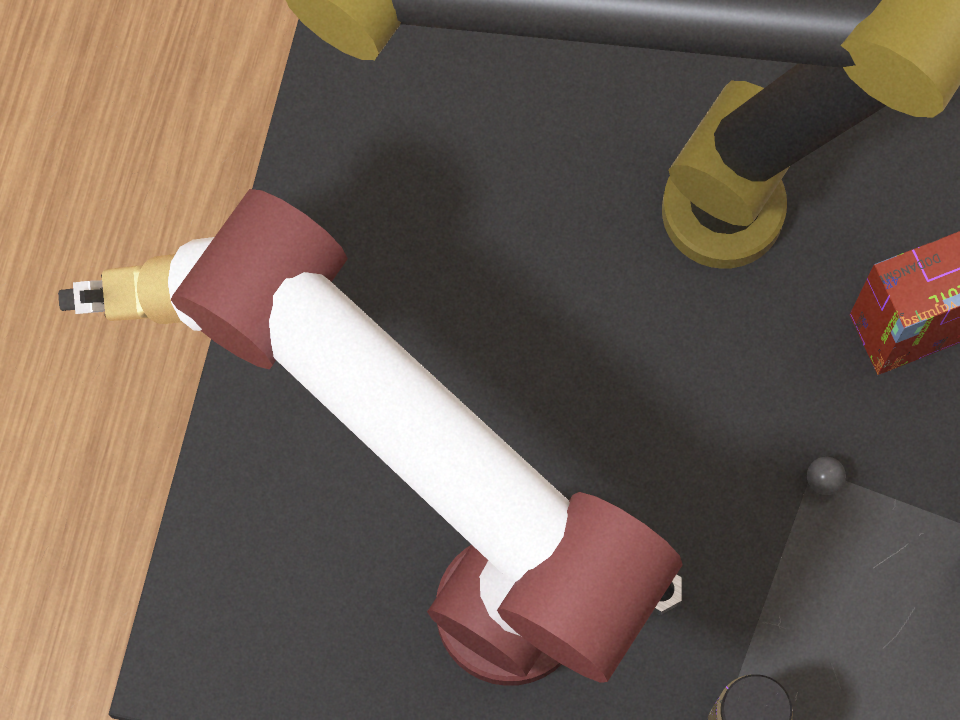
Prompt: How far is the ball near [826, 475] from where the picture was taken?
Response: around 236 cm

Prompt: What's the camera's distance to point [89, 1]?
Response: around 337 cm

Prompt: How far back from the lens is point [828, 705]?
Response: around 233 cm

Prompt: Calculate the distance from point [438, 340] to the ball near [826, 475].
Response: around 40 cm

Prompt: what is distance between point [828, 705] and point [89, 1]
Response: around 158 cm

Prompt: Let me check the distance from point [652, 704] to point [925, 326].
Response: around 44 cm

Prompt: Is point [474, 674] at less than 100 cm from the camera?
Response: no

